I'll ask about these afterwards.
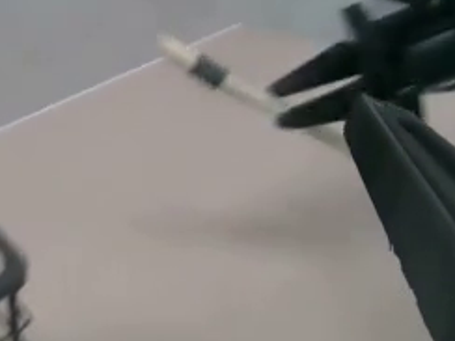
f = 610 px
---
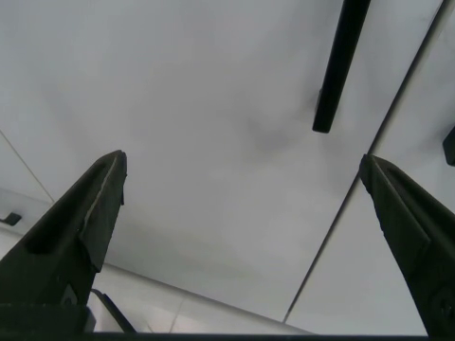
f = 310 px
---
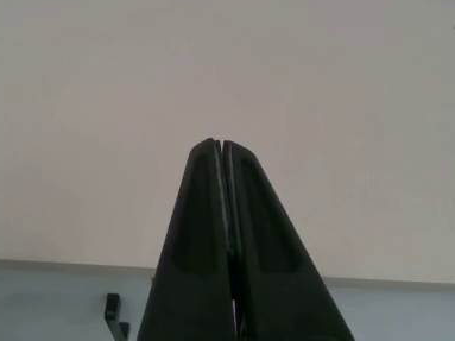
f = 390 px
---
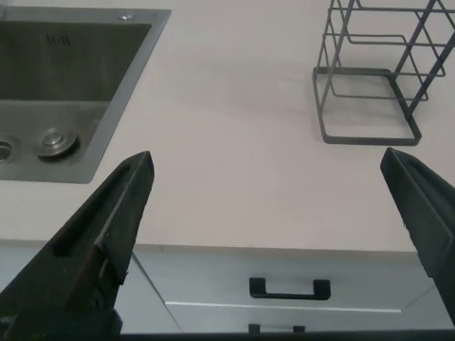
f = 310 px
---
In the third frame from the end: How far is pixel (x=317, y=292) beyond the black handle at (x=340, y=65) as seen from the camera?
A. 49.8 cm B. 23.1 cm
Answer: B. 23.1 cm
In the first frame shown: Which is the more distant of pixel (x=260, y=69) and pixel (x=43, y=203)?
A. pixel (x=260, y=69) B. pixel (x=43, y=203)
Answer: A. pixel (x=260, y=69)
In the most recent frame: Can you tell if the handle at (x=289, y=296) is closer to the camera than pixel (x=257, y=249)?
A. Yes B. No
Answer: B. No
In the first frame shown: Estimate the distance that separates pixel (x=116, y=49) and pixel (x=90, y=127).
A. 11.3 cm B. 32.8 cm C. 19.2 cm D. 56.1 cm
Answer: C. 19.2 cm
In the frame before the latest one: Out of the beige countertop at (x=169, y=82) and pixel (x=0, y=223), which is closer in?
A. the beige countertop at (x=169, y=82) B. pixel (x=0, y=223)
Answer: B. pixel (x=0, y=223)
